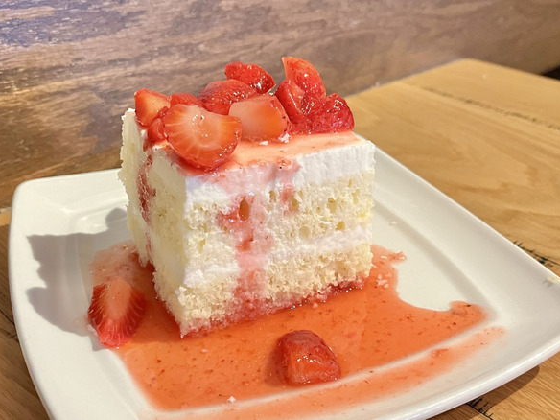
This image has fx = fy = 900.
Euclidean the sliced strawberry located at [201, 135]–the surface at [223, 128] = 0.009 m.
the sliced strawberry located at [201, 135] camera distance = 0.312 m.
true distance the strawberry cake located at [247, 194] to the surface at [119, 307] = 0.064 m.
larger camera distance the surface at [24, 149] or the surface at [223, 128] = The surface at [24, 149].
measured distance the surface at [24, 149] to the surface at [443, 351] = 0.214 m.
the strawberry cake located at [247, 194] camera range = 0.328 m.
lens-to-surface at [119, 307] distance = 0.335 m.
